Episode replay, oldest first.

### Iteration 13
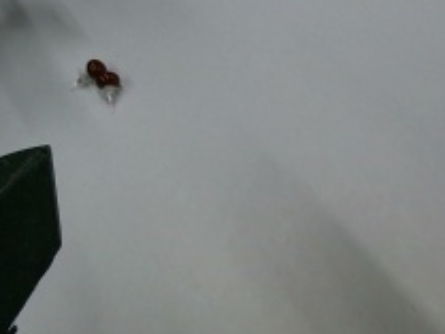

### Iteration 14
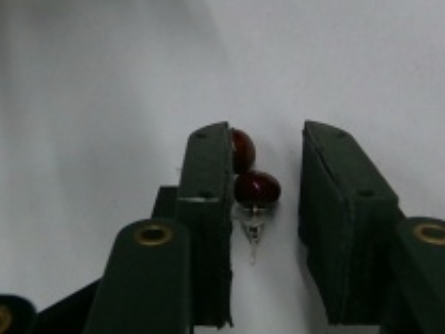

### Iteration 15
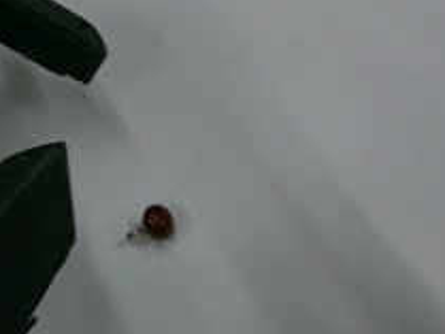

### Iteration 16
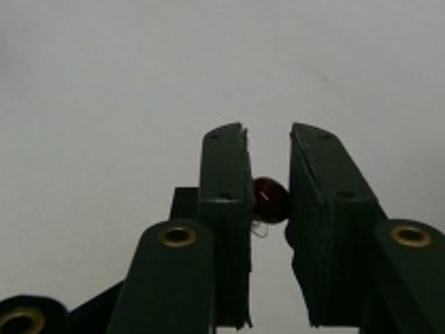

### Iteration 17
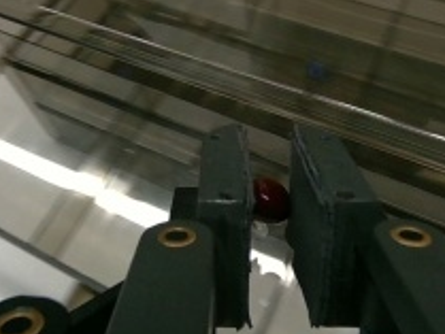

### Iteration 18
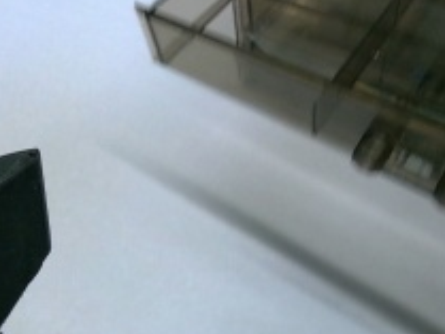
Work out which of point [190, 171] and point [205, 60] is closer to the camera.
point [205, 60]
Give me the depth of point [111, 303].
roughly 21.1 cm
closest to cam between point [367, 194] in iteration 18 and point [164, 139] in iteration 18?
point [367, 194] in iteration 18
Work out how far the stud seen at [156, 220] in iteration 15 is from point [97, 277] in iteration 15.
roughly 2.6 cm
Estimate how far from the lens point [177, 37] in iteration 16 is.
roughly 32.3 cm
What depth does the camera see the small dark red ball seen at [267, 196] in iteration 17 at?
roughly 9.2 cm
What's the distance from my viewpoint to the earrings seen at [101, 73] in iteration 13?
roughly 22.2 cm
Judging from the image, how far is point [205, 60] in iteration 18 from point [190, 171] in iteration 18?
roughly 8.6 cm
